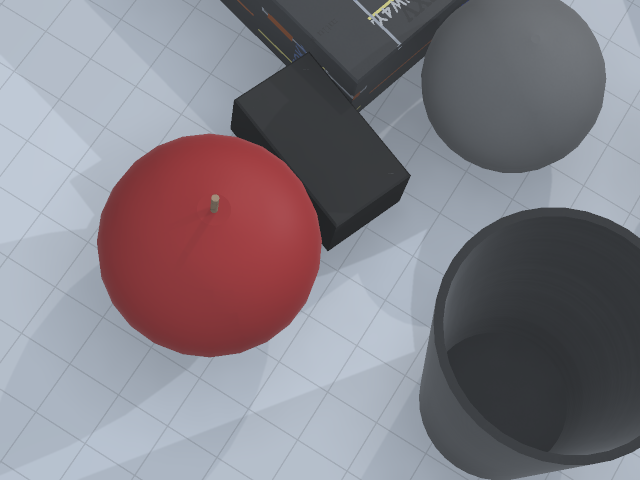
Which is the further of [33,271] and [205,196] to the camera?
[33,271]

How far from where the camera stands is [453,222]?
548mm

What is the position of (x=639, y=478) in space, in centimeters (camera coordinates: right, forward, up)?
(11.6, 52.2, -8.7)

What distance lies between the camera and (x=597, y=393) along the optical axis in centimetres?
49.9

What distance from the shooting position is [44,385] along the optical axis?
20.07 inches

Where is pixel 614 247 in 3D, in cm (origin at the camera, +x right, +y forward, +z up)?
(9.4, 45.7, -0.2)

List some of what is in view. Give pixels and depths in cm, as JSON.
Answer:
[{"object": "box", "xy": [322, 146], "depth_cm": 52.2}]

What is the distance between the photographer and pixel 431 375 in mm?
459

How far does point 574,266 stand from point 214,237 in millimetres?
120

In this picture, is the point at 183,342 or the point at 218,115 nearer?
the point at 183,342

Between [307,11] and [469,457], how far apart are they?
17.4 cm

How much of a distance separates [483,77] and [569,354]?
104 millimetres

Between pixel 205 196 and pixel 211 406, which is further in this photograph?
pixel 211 406

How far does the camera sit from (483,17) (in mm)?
509

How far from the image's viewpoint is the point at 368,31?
529mm

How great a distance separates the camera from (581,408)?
51.0 cm

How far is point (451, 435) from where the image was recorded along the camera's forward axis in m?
0.473

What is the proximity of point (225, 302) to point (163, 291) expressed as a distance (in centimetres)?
2.0
